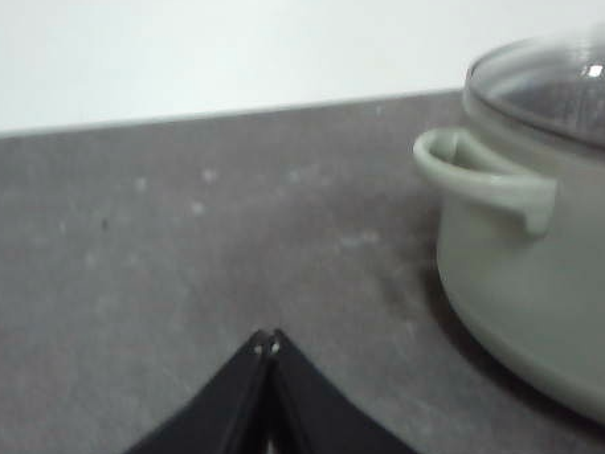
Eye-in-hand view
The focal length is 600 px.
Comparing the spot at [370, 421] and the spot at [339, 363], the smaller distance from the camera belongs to the spot at [370, 421].
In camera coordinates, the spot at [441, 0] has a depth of 72 centimeters.
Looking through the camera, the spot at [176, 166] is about 59 centimeters away.
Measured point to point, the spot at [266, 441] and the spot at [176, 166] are 49 centimeters apart.
